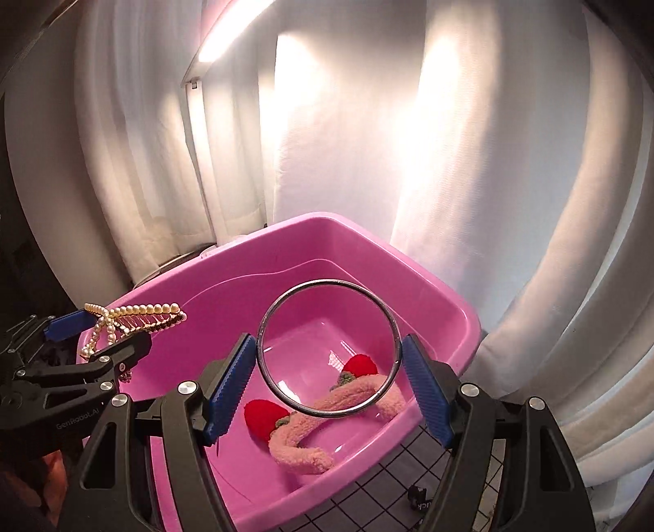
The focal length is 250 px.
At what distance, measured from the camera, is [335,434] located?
0.279m

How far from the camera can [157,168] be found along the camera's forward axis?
1.281ft

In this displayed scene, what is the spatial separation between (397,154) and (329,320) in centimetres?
27.2

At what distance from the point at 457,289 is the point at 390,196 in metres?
0.172

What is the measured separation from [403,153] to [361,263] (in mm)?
153

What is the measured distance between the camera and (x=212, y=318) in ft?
0.964

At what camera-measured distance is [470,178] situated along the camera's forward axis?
0.161m

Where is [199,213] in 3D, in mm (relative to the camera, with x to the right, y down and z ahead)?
(-275, -142, 475)

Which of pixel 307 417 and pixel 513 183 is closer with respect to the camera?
pixel 513 183

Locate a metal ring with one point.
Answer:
[329,282]

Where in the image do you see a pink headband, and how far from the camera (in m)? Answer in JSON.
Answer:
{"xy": [294, 429], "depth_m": 0.254}

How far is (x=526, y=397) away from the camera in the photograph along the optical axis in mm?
226

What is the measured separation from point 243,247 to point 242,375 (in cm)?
20.8

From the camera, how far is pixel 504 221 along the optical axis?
0.167 meters

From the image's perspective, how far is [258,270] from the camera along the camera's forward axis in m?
0.304

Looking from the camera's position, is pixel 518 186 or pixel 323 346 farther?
pixel 323 346

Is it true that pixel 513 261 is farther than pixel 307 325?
No

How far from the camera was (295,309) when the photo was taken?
37.9 cm

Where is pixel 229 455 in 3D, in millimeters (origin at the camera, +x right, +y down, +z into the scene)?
(-131, 231, 252)
